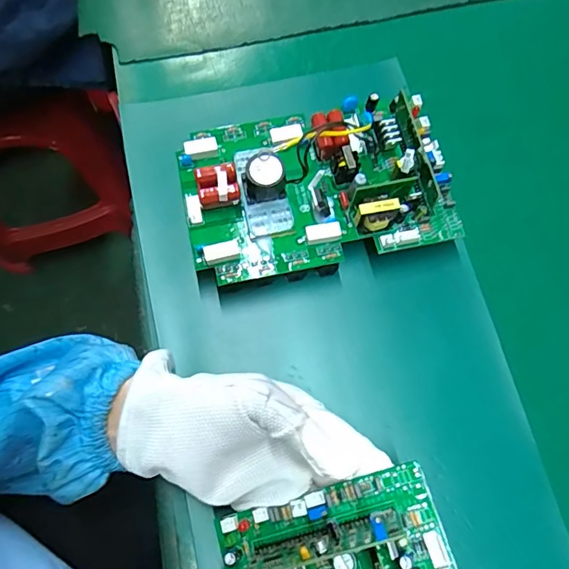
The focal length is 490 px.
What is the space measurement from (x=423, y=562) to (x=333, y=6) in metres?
0.424

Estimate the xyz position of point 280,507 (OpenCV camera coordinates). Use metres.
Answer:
(-0.002, 0.120, 0.264)

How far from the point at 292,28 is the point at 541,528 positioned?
16.21 inches

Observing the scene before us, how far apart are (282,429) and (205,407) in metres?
0.042

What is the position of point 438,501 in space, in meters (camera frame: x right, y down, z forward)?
(0.094, 0.132, 0.299)

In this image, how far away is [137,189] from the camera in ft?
1.209

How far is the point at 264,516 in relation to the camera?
0.262 meters

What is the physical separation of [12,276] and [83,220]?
0.248 metres

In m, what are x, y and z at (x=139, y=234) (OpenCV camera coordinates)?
(-0.106, -0.036, 0.356)

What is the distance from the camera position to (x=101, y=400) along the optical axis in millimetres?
279

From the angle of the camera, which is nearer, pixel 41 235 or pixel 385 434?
pixel 385 434

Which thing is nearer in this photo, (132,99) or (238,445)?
(238,445)

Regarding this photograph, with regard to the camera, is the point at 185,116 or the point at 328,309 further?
the point at 185,116

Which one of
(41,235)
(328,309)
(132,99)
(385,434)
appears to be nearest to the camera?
(385,434)

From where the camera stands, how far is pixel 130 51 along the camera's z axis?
1.348ft

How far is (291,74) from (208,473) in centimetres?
31.5

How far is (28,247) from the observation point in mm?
993

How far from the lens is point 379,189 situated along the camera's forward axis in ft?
1.027

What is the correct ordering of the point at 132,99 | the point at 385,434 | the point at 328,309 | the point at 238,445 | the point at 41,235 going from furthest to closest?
the point at 41,235 > the point at 132,99 > the point at 328,309 > the point at 385,434 > the point at 238,445

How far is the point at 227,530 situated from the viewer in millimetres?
263

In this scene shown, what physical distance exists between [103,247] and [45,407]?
0.906 m

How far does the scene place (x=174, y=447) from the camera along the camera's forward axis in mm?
264

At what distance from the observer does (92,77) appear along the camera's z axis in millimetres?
633
